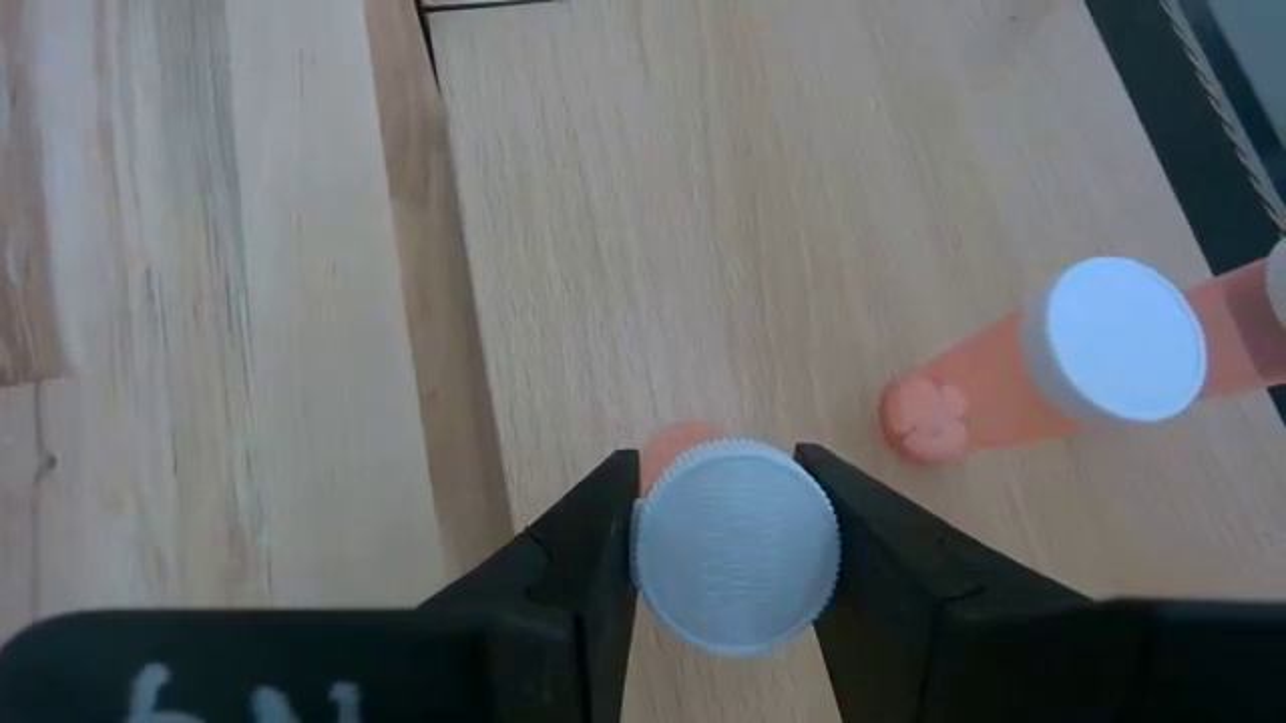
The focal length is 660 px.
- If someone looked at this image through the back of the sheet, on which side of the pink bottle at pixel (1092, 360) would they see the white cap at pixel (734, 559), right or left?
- Right
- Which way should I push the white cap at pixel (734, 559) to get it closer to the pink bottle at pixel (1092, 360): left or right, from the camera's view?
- Right
